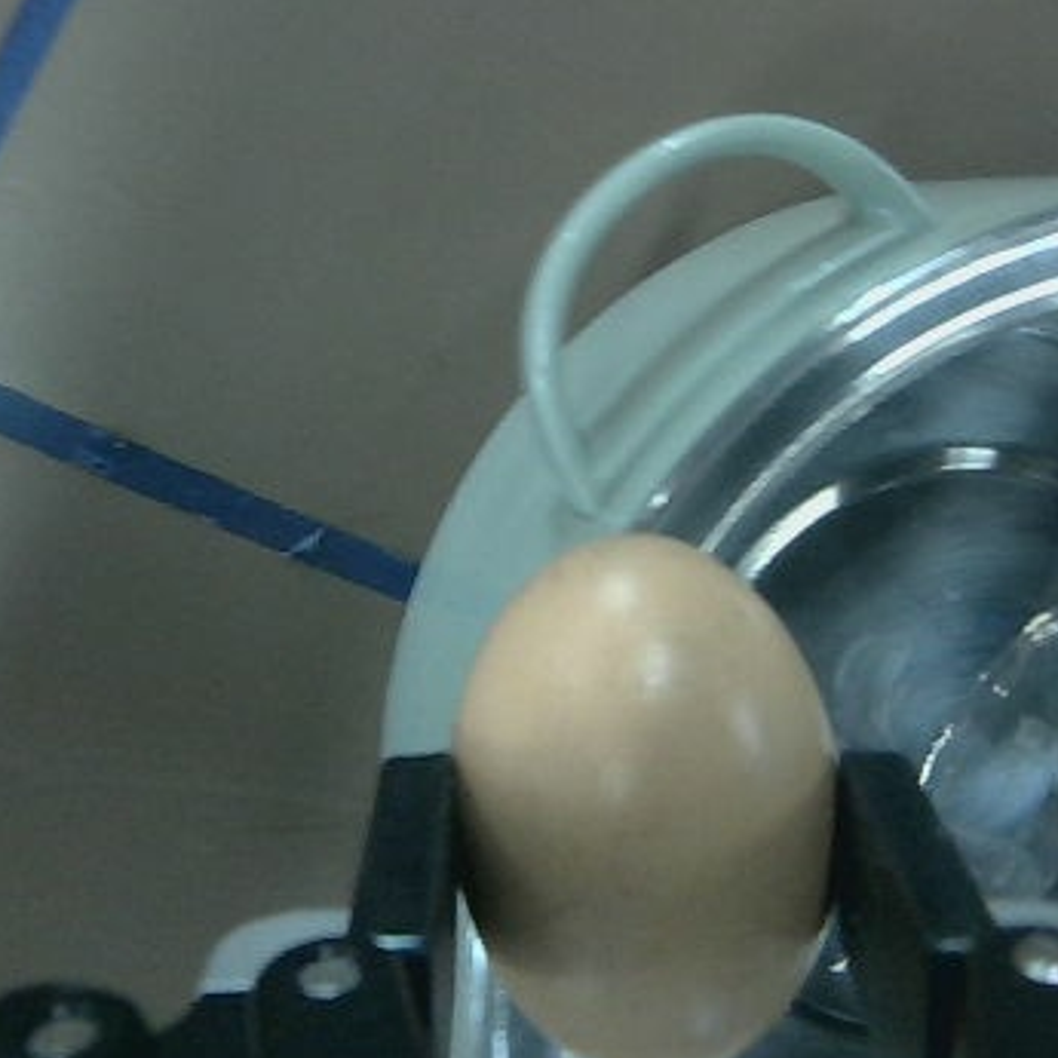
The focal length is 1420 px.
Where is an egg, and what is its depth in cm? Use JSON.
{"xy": [648, 777], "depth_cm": 14.3}
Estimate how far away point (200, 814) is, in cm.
31.7
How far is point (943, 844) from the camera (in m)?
0.135
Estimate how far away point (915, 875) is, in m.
0.130
